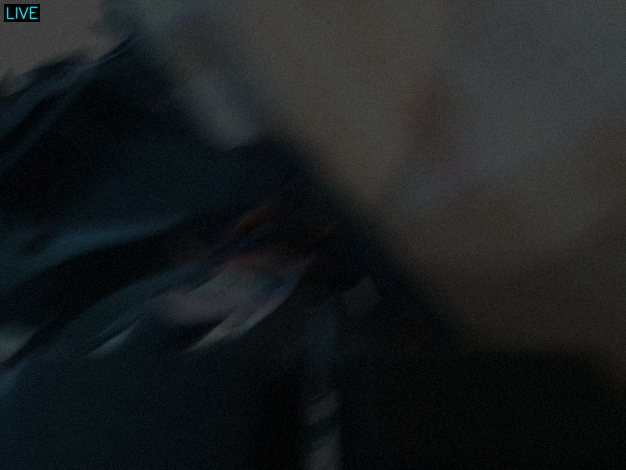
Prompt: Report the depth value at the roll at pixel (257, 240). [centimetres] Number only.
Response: 13.2

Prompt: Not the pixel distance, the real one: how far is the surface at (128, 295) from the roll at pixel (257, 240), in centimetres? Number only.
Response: 8.5

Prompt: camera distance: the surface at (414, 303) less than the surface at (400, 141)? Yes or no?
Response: No.

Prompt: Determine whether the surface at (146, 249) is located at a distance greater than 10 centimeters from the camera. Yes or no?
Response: Yes.

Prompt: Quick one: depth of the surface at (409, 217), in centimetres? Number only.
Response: 8.9

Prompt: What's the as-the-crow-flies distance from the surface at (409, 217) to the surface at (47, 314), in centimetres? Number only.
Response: 16.7

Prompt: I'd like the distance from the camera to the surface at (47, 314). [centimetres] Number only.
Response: 18.1

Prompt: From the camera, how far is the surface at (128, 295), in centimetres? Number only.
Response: 18.4

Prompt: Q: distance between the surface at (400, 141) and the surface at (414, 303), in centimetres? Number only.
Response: 4.5

